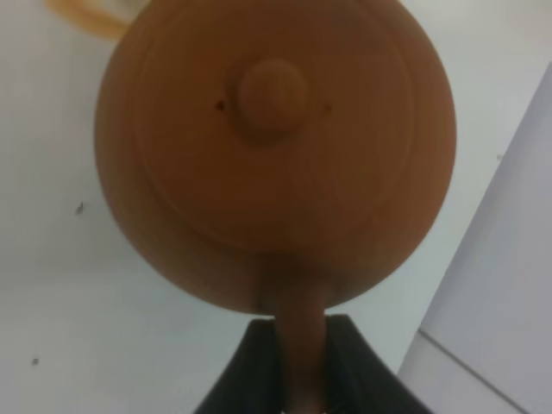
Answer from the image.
The surface at column 527, row 228 and the surface at column 506, row 305 are 2.6 inches apart.
In camera coordinates, the surface at column 506, row 305 has a depth of 17.3 inches.
Of the surface at column 489, row 69 and the surface at column 527, row 228, nearest the camera position is the surface at column 489, row 69.
The camera's distance to the surface at column 297, row 392 comes out to 3.7 inches.
